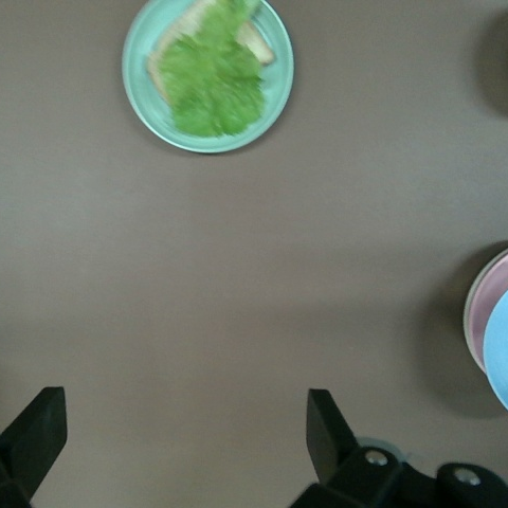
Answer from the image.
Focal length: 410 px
* **the blue plate near 277,85 horizontal side vs hand:** right
* **EE vertical move in image to aim at the blue plate near 277,85:** up
